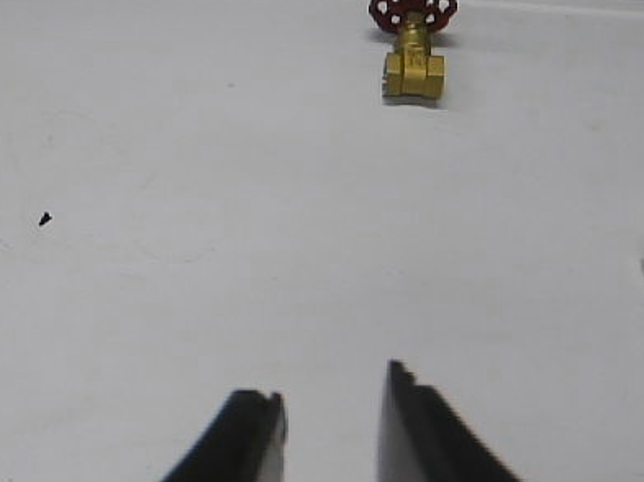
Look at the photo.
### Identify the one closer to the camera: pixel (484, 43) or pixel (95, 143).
Pixel (95, 143)

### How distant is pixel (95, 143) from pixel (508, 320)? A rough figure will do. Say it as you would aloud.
Two hundred thirty-nine millimetres

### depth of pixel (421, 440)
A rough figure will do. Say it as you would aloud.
One hundred one millimetres

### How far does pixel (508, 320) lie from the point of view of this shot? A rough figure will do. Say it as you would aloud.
Three hundred seventy-nine millimetres

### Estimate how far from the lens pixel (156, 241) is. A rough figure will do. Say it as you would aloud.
Four hundred millimetres

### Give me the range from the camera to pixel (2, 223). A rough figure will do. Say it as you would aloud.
Four hundred three millimetres

